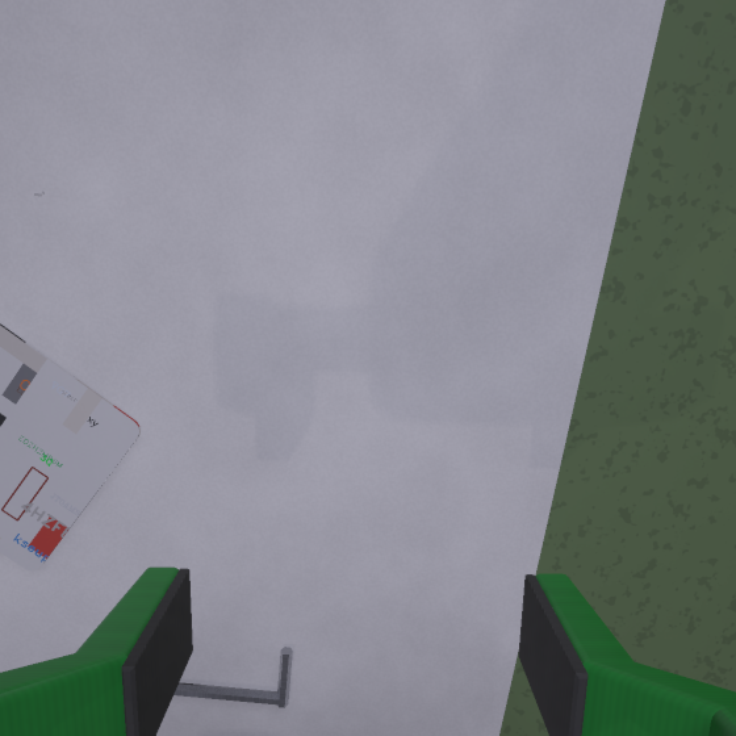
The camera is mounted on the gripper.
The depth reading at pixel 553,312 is 138 millimeters.
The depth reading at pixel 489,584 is 154 millimeters.
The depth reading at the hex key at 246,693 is 160 millimeters.
